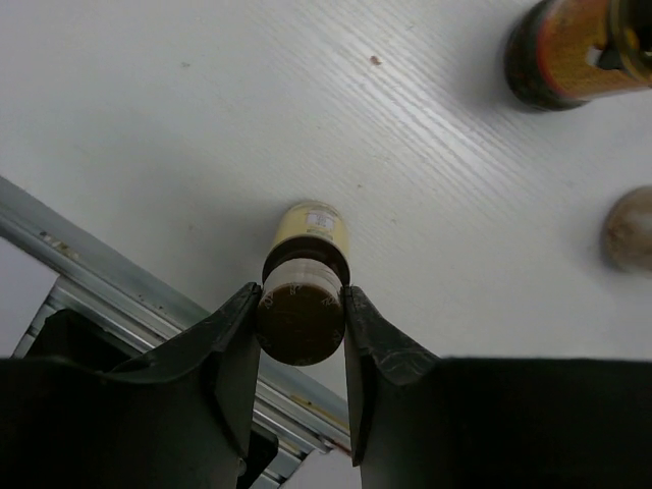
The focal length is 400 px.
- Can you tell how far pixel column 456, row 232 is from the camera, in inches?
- Approx. 11.0 in.
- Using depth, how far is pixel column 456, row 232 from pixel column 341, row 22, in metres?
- Approx. 0.156 m.
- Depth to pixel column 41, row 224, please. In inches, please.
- Approx. 11.1 in.
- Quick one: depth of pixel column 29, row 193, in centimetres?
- Approx. 27.1 cm.
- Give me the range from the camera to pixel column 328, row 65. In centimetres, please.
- Approx. 25.1 cm.
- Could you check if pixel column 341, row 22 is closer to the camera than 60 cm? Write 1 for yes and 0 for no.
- 1
